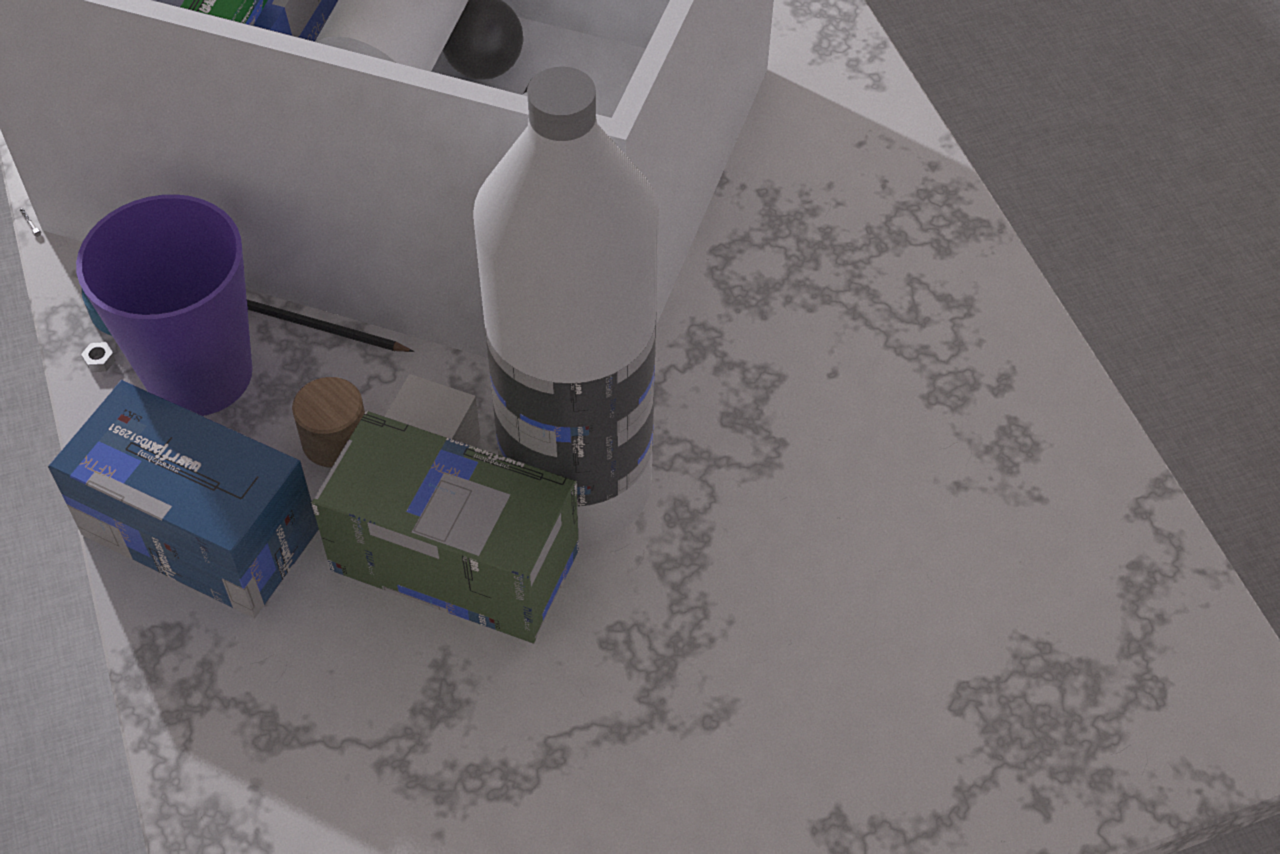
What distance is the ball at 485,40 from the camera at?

~45.2 in

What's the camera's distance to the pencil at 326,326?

~41.8 in

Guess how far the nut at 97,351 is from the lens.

~41.4 in

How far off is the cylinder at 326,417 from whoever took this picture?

~38.7 in

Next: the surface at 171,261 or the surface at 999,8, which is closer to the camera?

The surface at 171,261

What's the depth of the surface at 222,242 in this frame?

~39.1 in

